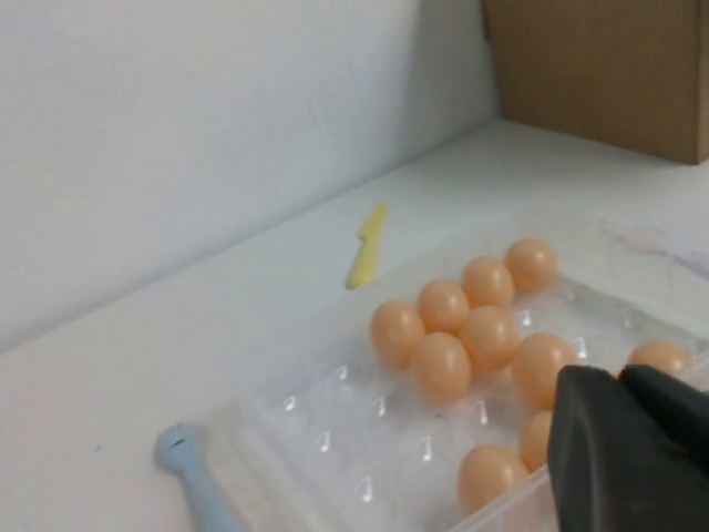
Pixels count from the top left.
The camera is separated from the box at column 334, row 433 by 51 centimeters.
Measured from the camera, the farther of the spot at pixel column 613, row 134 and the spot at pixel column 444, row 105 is the spot at pixel column 444, row 105.
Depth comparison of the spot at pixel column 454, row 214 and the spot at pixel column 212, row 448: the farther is the spot at pixel column 454, row 214.
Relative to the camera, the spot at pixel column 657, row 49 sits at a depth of 69 centimeters.
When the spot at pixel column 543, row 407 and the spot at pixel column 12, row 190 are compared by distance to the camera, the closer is the spot at pixel column 543, row 407.
